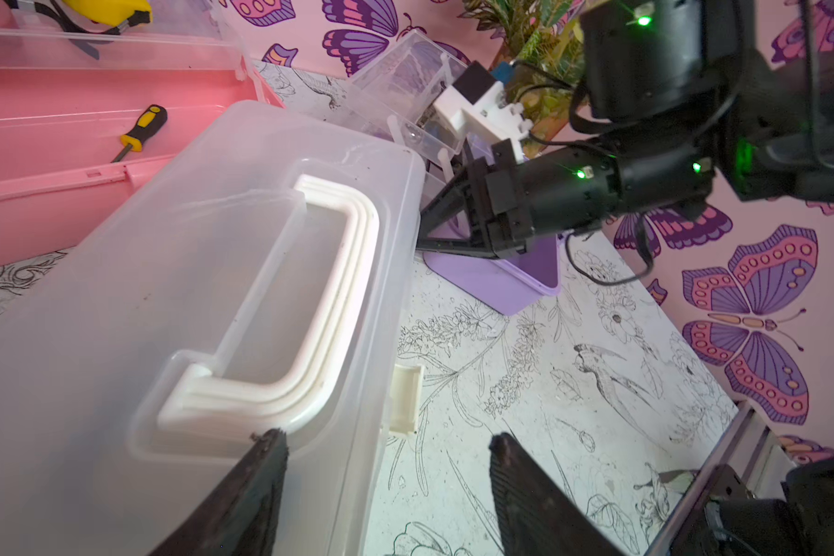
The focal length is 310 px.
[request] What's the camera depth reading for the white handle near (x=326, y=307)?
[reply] around 12.1 centimetres
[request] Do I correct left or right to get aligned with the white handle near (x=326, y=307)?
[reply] left
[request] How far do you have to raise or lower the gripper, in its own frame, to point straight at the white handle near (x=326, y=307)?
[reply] 2.2 centimetres up
